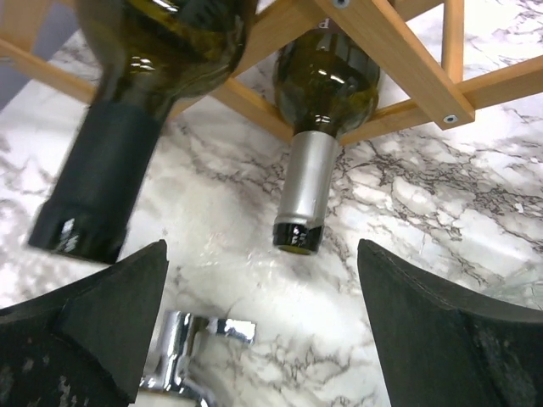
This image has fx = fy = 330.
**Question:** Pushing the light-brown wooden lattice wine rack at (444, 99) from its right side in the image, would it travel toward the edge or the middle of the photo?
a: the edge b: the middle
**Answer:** b

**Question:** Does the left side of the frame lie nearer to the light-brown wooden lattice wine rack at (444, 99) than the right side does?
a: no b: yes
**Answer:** a

